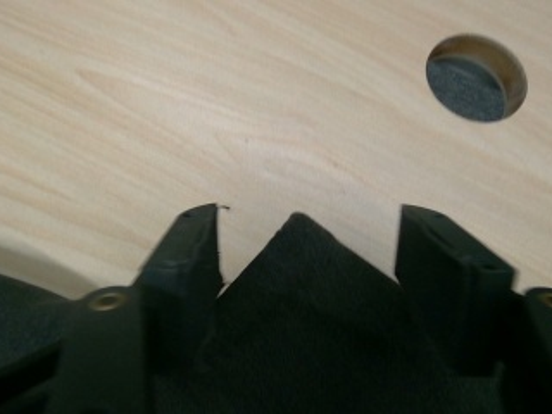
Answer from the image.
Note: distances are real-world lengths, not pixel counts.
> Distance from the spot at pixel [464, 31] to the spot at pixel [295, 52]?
roughly 8.8cm
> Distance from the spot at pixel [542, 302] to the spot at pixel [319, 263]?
roughly 8.8cm
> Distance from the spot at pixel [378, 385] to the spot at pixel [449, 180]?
roughly 9.4cm
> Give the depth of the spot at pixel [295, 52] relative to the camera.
roughly 18.3cm
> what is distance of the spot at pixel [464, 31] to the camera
roughly 19.0cm
